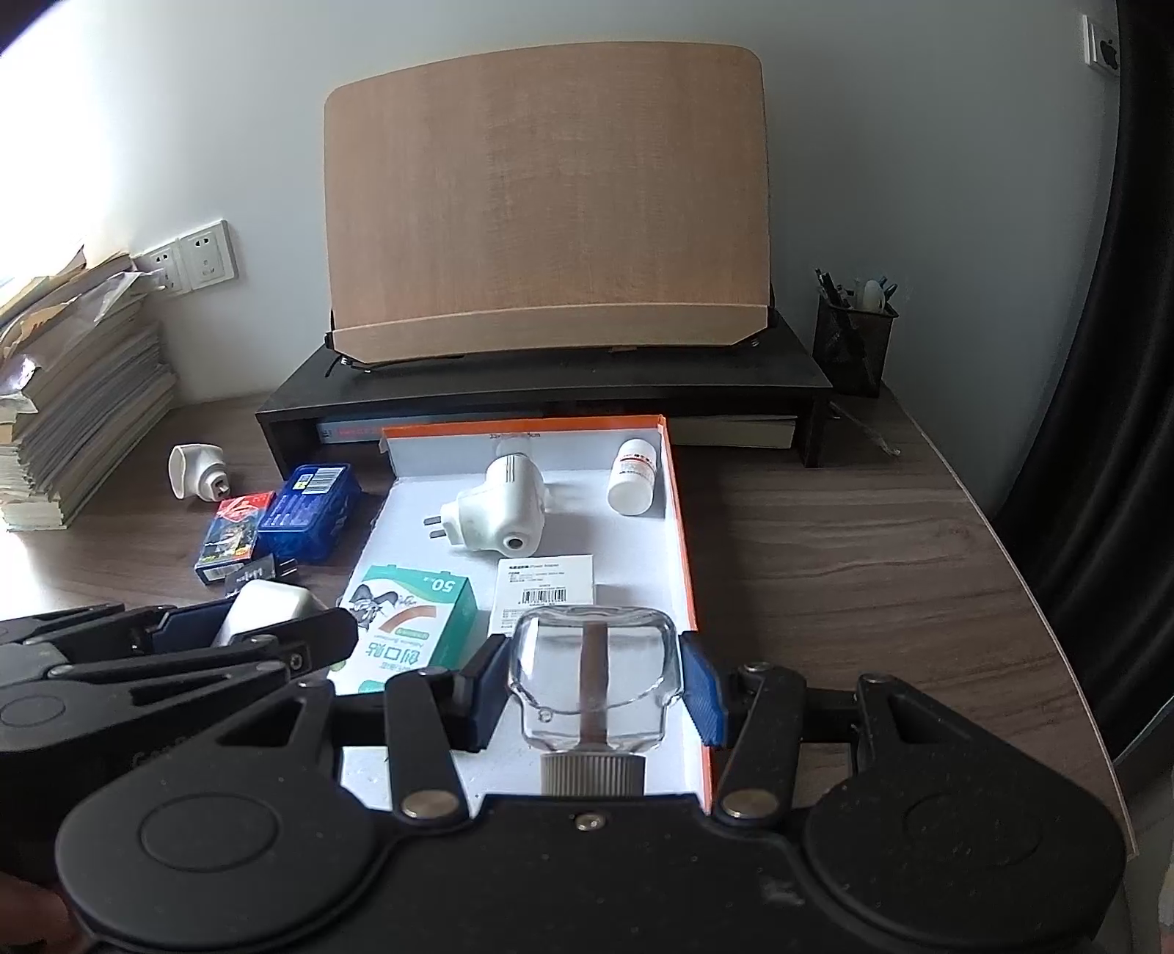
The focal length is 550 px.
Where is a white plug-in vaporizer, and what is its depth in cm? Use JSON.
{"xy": [499, 514], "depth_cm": 33.7}
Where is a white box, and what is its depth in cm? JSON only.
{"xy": [540, 581], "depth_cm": 31.4}
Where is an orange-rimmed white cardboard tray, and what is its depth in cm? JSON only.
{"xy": [642, 564], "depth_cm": 35.8}
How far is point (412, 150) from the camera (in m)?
0.376
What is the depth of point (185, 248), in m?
0.503
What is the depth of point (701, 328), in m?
0.421
